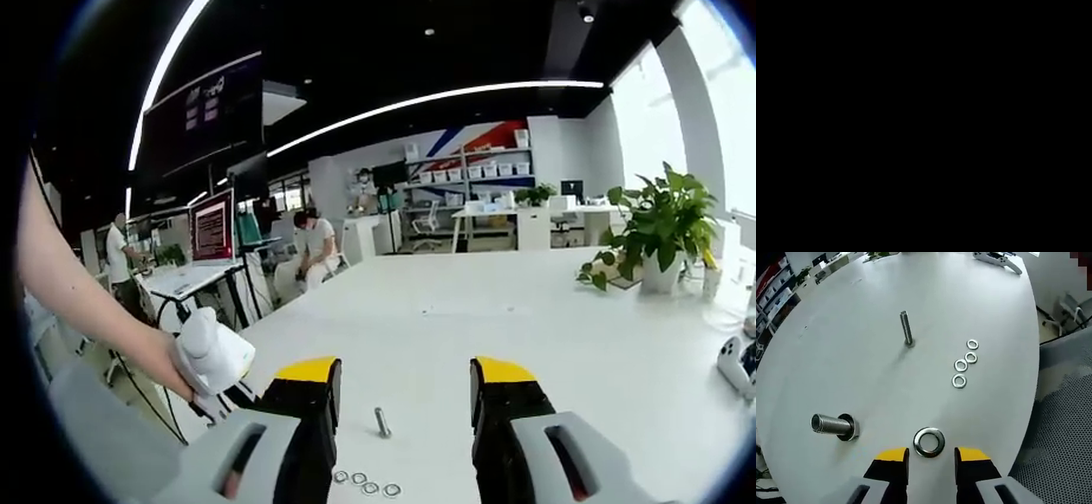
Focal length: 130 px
Q: Please report how much more distance separates the camera from point <966, 323> than from the thick threaded stud at <832, 425>. In centimetres, please. Roughly is fine.
A: About 10 cm
Q: Is the distance from the camera to the thin bolt at <906, 328> smaller than the distance from the camera to the white table at <876, 310>?
A: Yes
Q: In three-dimensional space, how far apart are point <958, 298> and the thin bolt at <906, 328>? In centimetres, please. Roughly is fine.
A: About 16 cm
Q: Compute the depth of point <958, 298> in camera coordinates. In centimetres, please. Roughly is fine.
A: About 25 cm
Q: Determine whether point <927, 457> or point <973, 295> is closer to the camera.
A: Point <927, 457>
Q: Is point <953, 472> more distant from the camera than 10 cm?
A: Yes
Q: What's the depth of point <837, 352> in this frame? In centimetres, please. Roughly is fine.
A: About 21 cm
